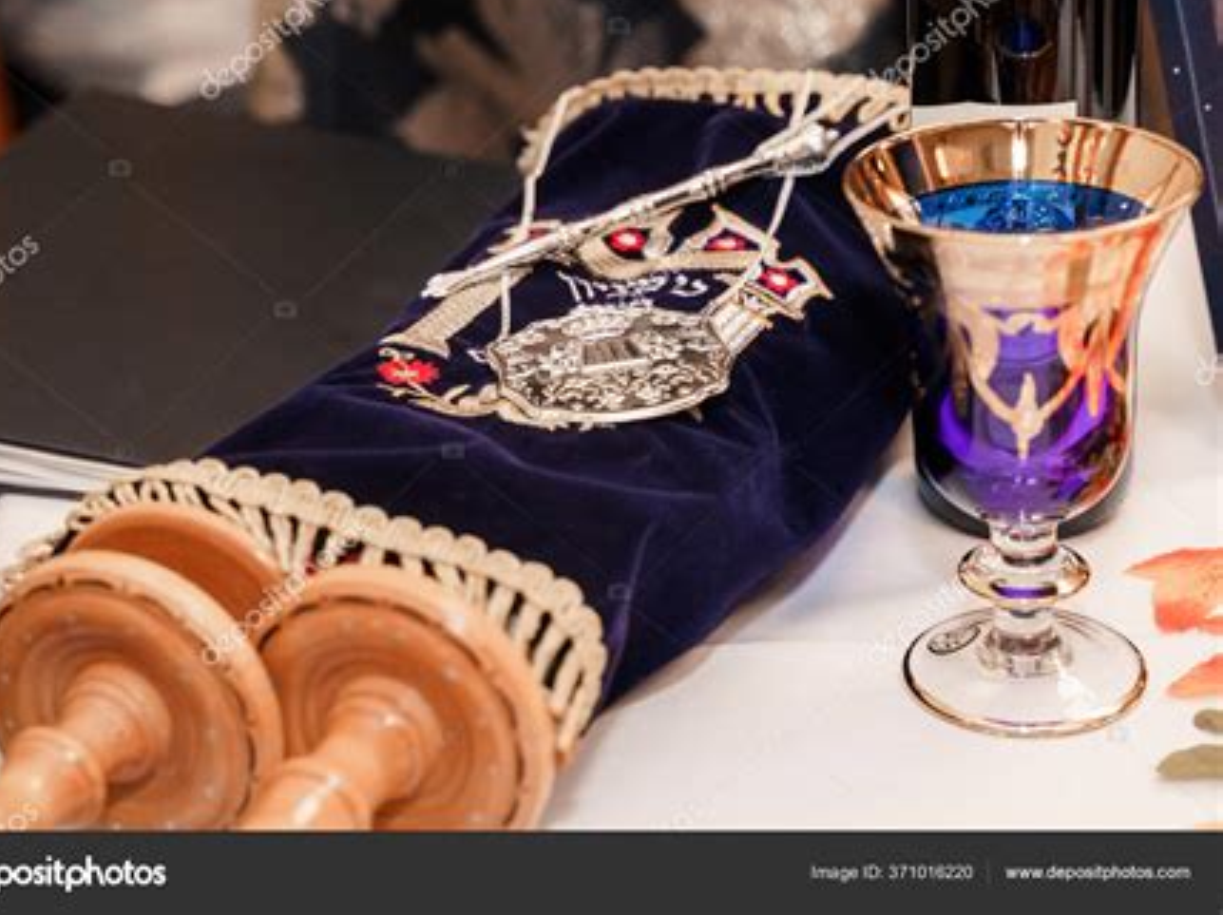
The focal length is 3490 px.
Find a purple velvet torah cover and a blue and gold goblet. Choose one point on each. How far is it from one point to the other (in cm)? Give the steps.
Purple velvet torah cover: at (648, 474), depth ≈ 82.7 cm
Blue and gold goblet: at (1024, 383), depth ≈ 80.1 cm
Difference in the image plane ≈ 8.8 cm
Depth difference = 82.7 − 80.1 = 2.6 cm
Total distance = √(difference in the image plane² + depth difference²) = √(8.8² + 2.6²) = 9.2 cm
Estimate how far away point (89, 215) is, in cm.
112.3
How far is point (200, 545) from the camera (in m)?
0.798
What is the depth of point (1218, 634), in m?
0.852
